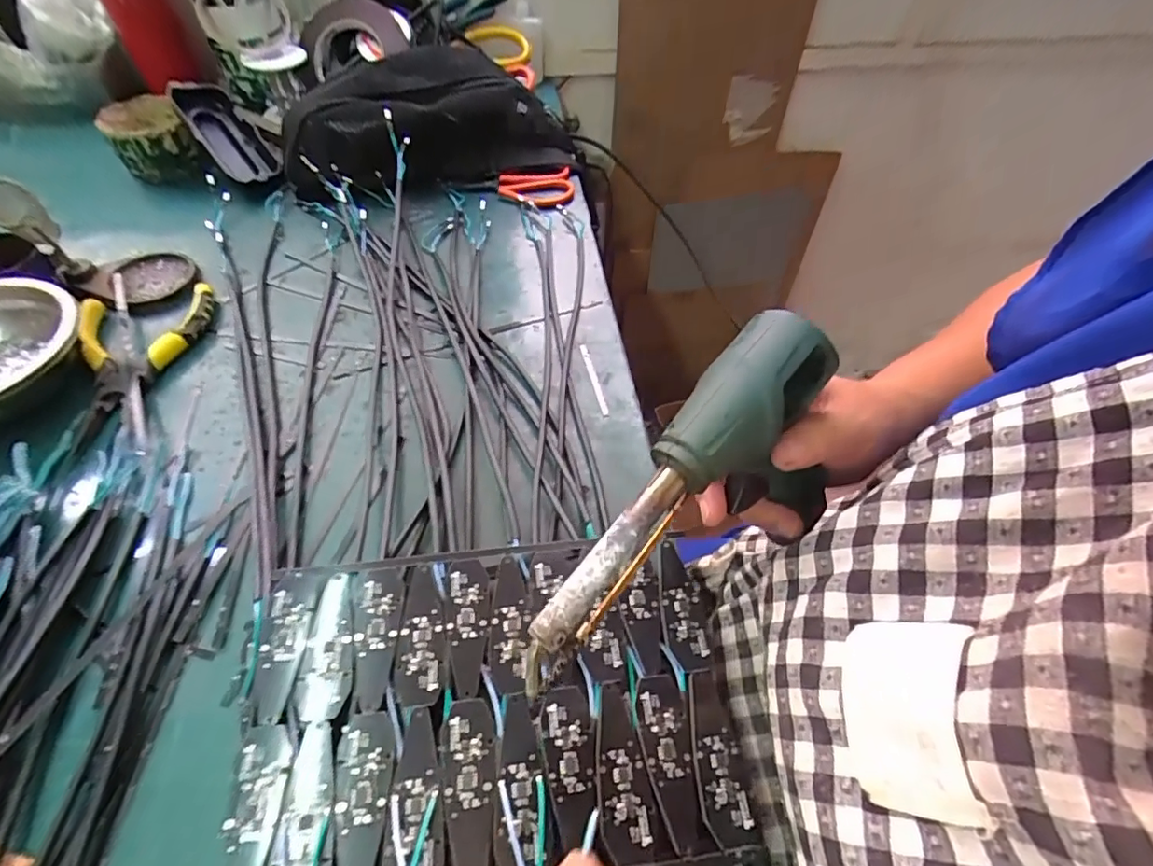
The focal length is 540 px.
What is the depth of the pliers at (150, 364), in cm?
37.7
